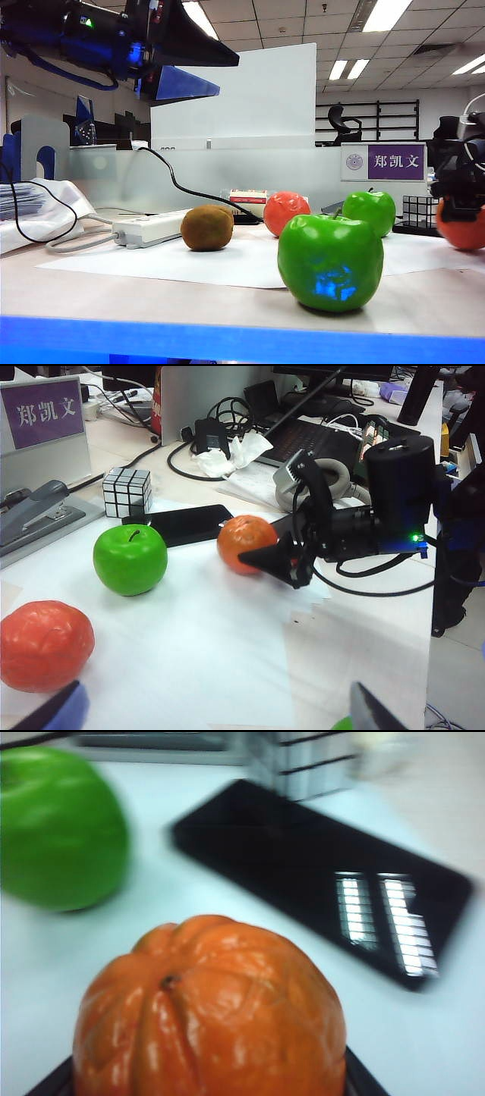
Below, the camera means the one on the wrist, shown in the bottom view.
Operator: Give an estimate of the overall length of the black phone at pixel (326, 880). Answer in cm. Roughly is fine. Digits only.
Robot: 16
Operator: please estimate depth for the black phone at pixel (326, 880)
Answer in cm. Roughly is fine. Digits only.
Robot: 19
